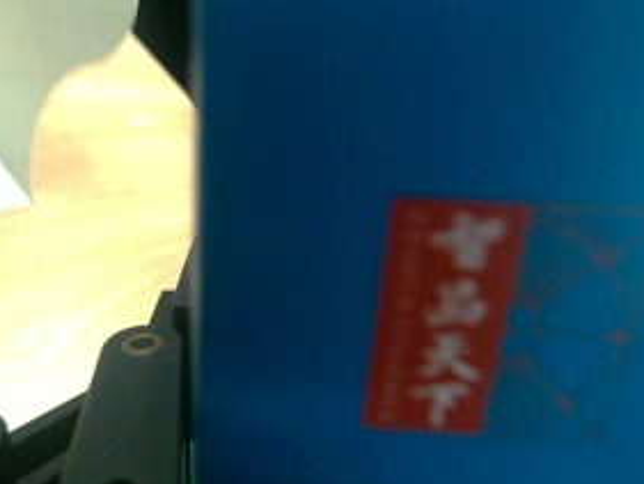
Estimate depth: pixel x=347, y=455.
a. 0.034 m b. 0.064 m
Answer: b
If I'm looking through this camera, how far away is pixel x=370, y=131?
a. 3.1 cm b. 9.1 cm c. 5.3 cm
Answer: c
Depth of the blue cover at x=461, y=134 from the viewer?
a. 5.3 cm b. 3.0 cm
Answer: a
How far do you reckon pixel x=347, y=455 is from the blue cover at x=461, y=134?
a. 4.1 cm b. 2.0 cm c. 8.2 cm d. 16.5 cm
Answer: a
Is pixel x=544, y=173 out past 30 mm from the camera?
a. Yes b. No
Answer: a
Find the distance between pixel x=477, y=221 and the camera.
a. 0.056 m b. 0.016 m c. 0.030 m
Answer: a
